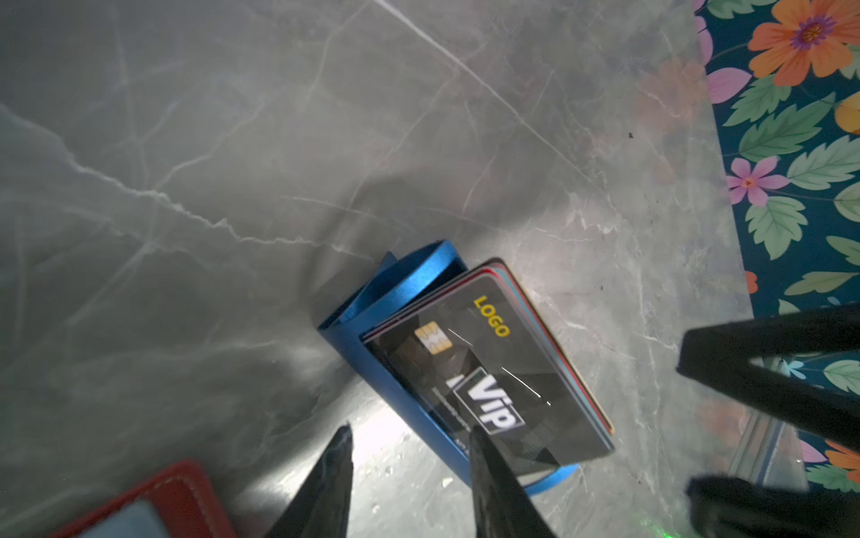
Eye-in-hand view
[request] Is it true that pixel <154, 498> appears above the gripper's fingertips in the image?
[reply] Nope
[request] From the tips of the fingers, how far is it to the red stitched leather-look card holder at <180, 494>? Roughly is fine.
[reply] Around 3 inches
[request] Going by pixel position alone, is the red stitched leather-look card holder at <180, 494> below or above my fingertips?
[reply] Below
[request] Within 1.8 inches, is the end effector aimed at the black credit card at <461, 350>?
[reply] Yep
